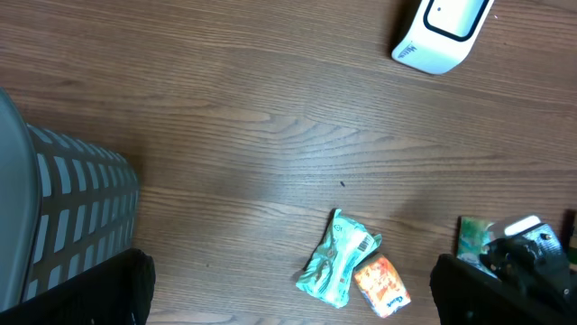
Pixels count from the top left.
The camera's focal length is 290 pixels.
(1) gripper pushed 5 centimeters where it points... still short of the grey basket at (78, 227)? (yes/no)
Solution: yes
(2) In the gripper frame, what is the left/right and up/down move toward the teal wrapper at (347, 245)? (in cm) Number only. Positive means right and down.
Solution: 7.7, 20.1
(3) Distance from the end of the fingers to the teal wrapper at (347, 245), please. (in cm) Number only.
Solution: 32.0
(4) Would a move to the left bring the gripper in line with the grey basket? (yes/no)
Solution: yes
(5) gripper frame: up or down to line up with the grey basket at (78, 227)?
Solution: down
